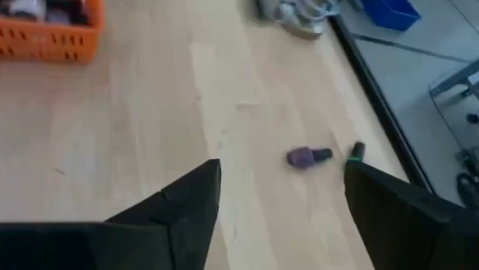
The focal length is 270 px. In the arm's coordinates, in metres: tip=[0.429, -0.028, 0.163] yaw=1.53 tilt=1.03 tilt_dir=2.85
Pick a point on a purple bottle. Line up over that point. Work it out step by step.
Purple bottle: pixel (307, 156)
Spot straight below the gripper: (195, 242)
Gap right in the picture ≈ 0.117 m
Gap up in the picture ≈ 0.102 m
Picture right, in the arm's axes = (cos(yaw), sin(yaw)) = (cos(1.53), sin(1.53)) = (0.041, 0.999)
Picture up, in the arm's axes = (-sin(yaw), cos(yaw)) = (-0.999, 0.041)
Move = gap right · picture right + gap up · picture up = 0.117 · (0.041, 0.999) + 0.102 · (-0.999, 0.041) = (-0.097, 0.121) m
Target = tip + move = (0.429, -0.028) + (-0.097, 0.121) = (0.332, 0.093) m
Distance to move = √((-0.097)² + 0.121²) = 0.155 m
Already lined up (within 0.02 m)? 0.155 ≥ 0.02, so no
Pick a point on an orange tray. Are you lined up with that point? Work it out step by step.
Orange tray: pixel (44, 30)
Spot straight below the gripper: (195, 242)
Gap right in the picture ≈ -0.162 m
Gap up in the picture ≈ 0.145 m
Picture right, in the arm's axes = (cos(yaw), sin(yaw)) = (cos(1.53), sin(1.53)) = (0.041, 0.999)
Picture up, in the arm's axes = (-sin(yaw), cos(yaw)) = (-0.999, 0.041)
Move = gap right · picture right + gap up · picture up = -0.162 · (0.041, 0.999) + 0.145 · (-0.999, 0.041) = (-0.151, -0.156) m
Target = tip + move = (0.429, -0.028) + (-0.151, -0.156) = (0.278, -0.184) m
Distance to move = √((-0.151)² + (-0.156)²) = 0.217 m
Lined up (within 0.02 m)? 0.217 ≥ 0.02, so no
